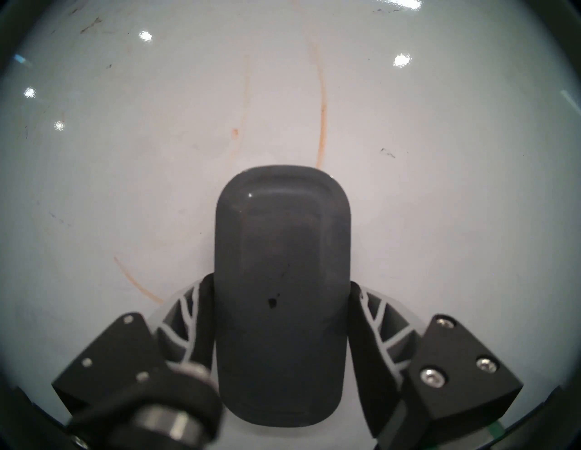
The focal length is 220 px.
[request] i need the depth for the fainter orange curve near (137, 284)
[reply] Relative to the camera, the fainter orange curve near (137, 284) sits at a depth of 11.2 centimetres.
[request] what is distance of point (348, 147) to the camera
[reply] In this image, the depth of point (348, 147) is roughly 11.7 centimetres.
[request] Can you tell how far point (403, 246) is from the camera?
[reply] Point (403, 246) is at a depth of 12.1 centimetres.
